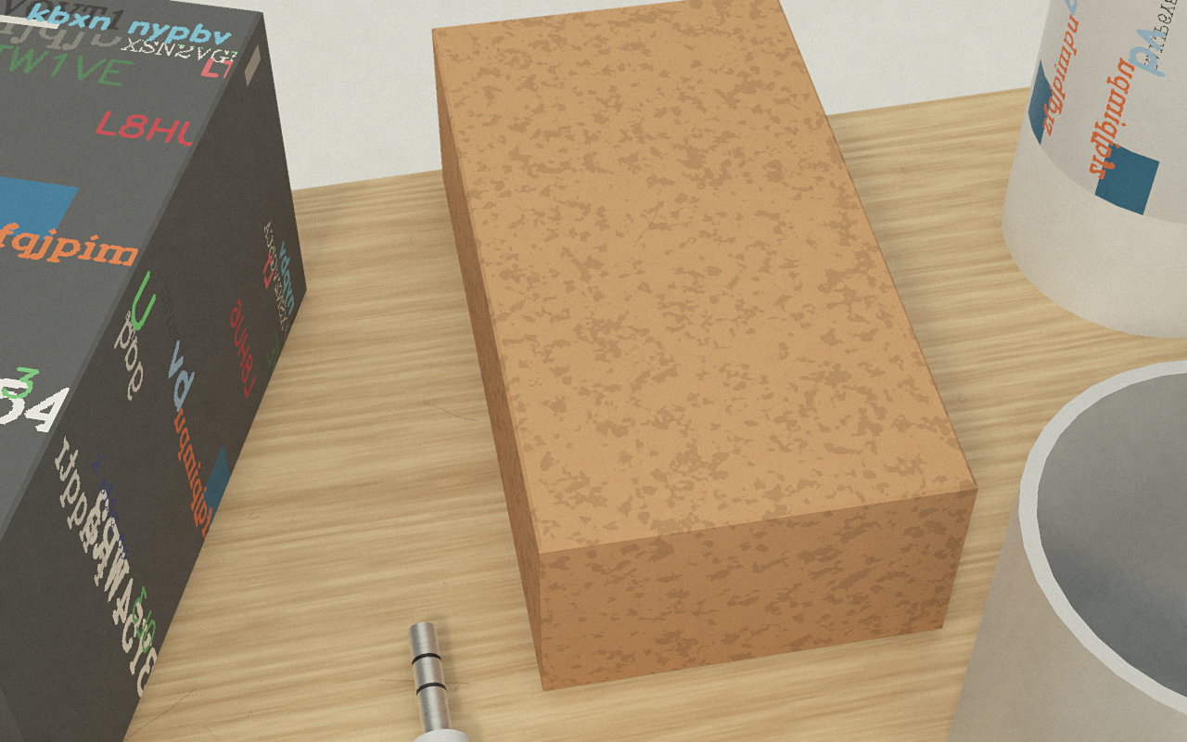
From the camera's viewpoint, the closer of the box @ (x=689, y=345) and the surface at (x=305, y=274) is the box @ (x=689, y=345).
The surface at (x=91, y=137) lies at roughly 39 centimeters from the camera.
The estimated depth of the surface at (x=796, y=452) from the camera is 38 centimeters.
